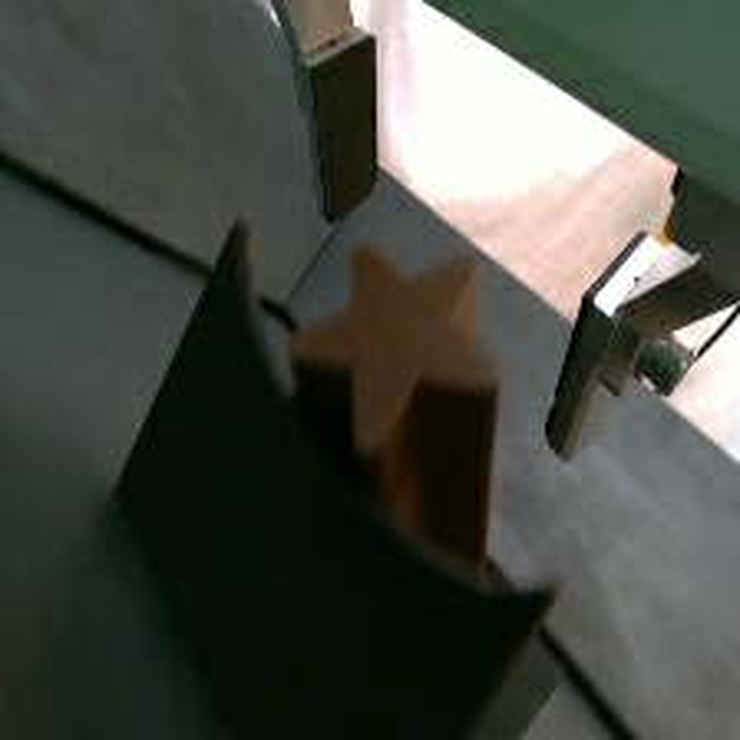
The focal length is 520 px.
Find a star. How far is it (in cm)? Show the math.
Position in the image: (404, 371)
Edge pixels: (304, 396), (492, 411)
Apparent span = √((492 − 304)² + (411 − 396)²) = 189 px
True span ≈ 4.7 cm
Depth = focal length × true span ÷ apparent span = 520 × 4.7 ÷ 189 = 12.9 cm
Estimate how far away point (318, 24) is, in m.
0.131
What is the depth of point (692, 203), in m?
0.092
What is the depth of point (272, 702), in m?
0.122
